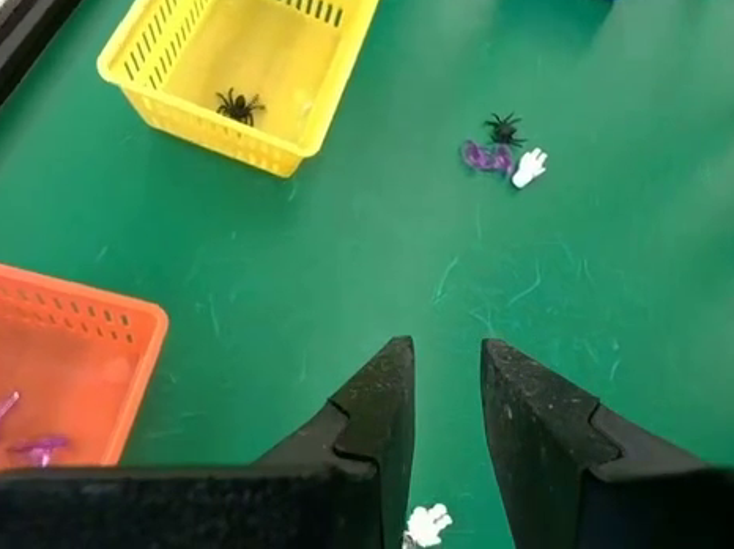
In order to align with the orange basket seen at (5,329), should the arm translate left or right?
Relative to my fingers, the orange basket seen at (5,329) is on my left.
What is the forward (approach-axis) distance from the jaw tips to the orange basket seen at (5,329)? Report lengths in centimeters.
In the pointing direction, the distance still to close between the jaws and the orange basket seen at (5,329) is 12.3 cm.
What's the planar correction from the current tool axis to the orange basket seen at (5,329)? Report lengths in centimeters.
To line the gripper up with the orange basket seen at (5,329) in its own frame, it should move 20.3 cm to the left and 5.5 cm down.
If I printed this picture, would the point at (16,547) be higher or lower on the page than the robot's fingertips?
The point at (16,547) is lower in the picture.
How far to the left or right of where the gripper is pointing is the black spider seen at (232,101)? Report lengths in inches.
Compared with the fingertips, the black spider seen at (232,101) sits off to the side by 4.6 in to the left.
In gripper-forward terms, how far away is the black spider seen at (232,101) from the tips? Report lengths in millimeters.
Along the tool axis, the black spider seen at (232,101) sits beyond the tool tip by 239 mm.
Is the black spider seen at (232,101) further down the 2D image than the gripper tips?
No.
